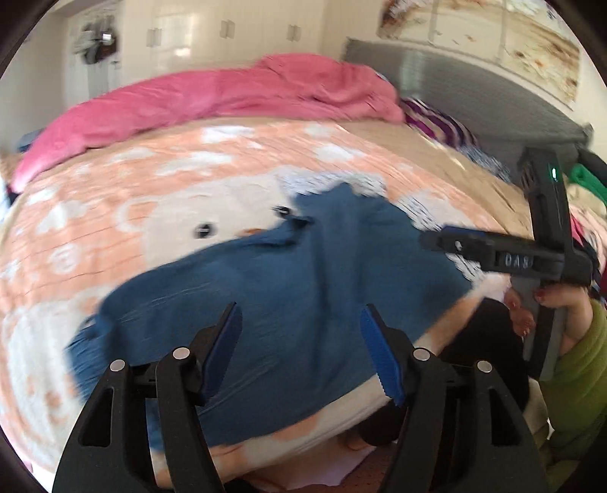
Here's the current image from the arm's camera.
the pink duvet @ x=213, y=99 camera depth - 65.4 cm
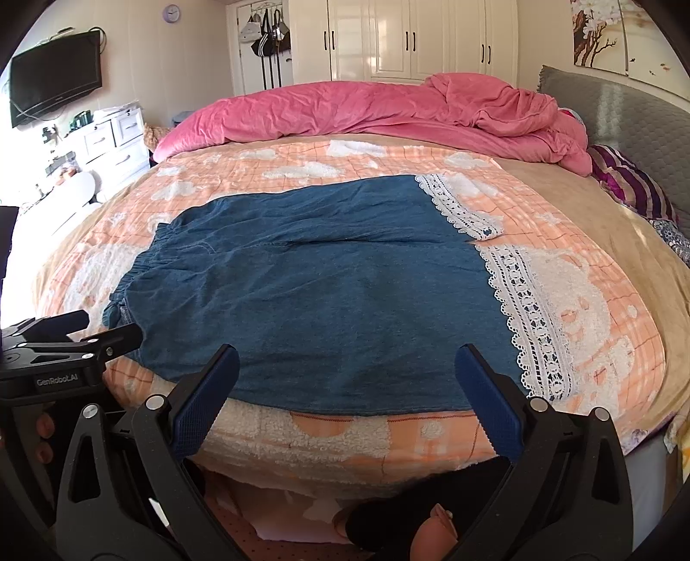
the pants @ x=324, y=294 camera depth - 25.0 cm
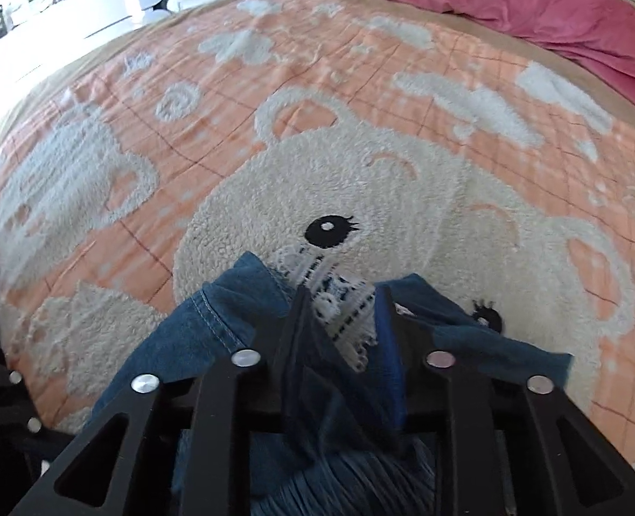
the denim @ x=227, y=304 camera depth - 14.6 cm
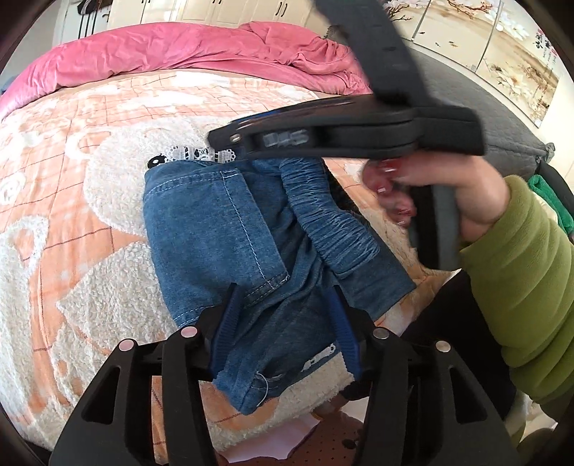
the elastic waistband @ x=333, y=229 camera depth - 14.6 cm
